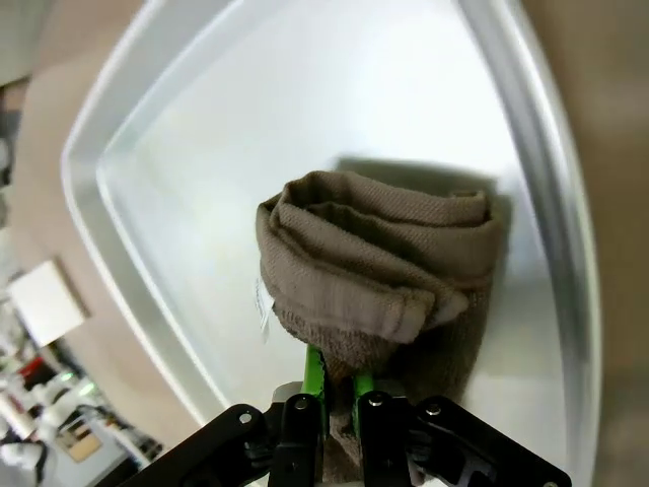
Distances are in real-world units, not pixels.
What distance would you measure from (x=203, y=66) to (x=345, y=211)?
0.325ft

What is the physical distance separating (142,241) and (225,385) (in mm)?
131

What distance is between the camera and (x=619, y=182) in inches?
3.33

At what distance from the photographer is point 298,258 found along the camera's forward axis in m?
0.108

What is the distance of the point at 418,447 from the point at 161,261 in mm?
214

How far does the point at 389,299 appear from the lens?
0.328 ft

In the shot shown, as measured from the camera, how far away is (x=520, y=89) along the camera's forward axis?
0.082 metres

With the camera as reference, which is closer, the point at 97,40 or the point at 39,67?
the point at 97,40

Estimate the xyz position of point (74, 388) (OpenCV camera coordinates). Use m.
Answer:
(-1.516, 0.836, 1.779)

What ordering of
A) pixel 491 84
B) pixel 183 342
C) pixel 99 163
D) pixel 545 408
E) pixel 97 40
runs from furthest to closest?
pixel 183 342, pixel 99 163, pixel 97 40, pixel 545 408, pixel 491 84

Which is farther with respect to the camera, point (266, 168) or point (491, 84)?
point (266, 168)

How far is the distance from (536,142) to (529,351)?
80 millimetres

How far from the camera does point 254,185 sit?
0.164 metres

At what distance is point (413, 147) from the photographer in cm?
11.7

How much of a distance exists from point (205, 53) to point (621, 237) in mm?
176

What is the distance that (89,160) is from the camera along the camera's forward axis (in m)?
0.225

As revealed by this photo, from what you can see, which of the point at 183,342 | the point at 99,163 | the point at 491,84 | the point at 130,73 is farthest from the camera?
the point at 183,342

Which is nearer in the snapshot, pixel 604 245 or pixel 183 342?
pixel 604 245

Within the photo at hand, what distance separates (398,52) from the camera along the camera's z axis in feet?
0.339

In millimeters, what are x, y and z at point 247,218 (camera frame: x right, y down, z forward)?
(-37, -15, 176)

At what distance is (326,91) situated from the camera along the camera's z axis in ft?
0.405

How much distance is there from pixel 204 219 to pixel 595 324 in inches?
7.40

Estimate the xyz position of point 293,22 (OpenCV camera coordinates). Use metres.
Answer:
(-0.011, -0.082, 0.116)
